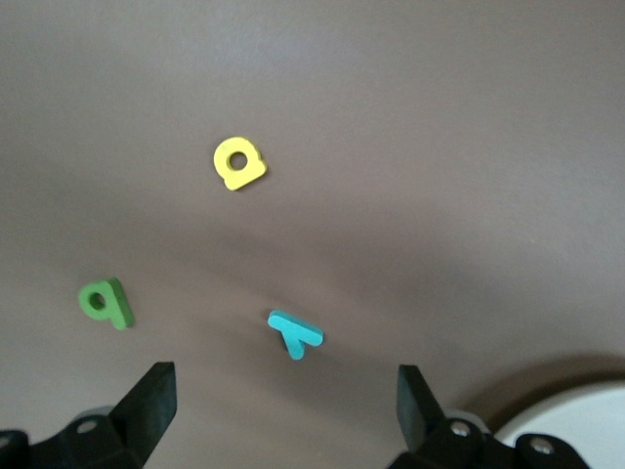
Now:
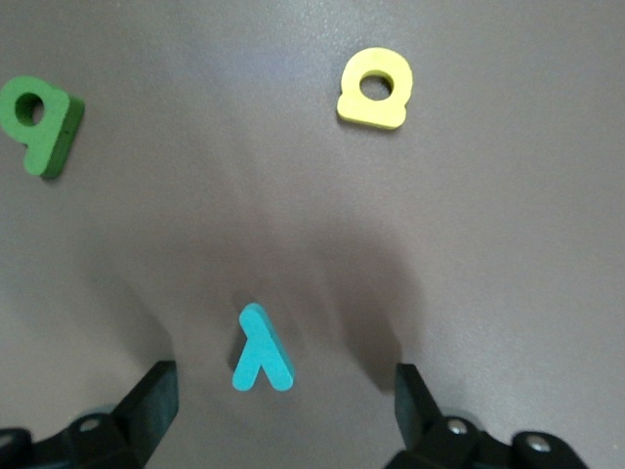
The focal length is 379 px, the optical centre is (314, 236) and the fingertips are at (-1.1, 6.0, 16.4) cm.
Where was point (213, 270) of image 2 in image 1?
[239, 309]
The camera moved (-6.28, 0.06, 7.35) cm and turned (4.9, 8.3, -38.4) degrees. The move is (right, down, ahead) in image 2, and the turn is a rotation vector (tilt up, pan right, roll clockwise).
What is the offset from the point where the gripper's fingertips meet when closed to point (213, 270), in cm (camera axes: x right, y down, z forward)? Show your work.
Match in image 1: (239, 309)
Lens distortion: small
Corrected for the turn = (239, 309) rotated by (-4.9, -8.3, 38.4) degrees = (140, 260)
Disparity in x = 140 − 213 = -73 px
Pixels from centre = 140 − 314 = -174 px
Depth = (focal length × move right − pixels from centre × move ahead) ÷ disparity = (379 × (-6.28) − (-174) × 7.35) ÷ (-73) = (-2380.12 − (-1278.9)) ÷ (-73) = -1101.22 ÷ (-73) = 15.1 cm
Right of the camera = (x − centre x) × depth ÷ focal length = (213 − 314) × 15.1 ÷ 379 = -4.0 cm
Down from the camera = (y − centre y) × depth ÷ focal length = (270 − 236) × 15.1 ÷ 379 = 1.4 cm
Offset = (right, down, depth) − fingertips = (-4.0, 1.4, 15.1) − (-1.1, 6.0, 16.4) = (-2.9, -4.6, -1.3) cm
Between the fingers? no
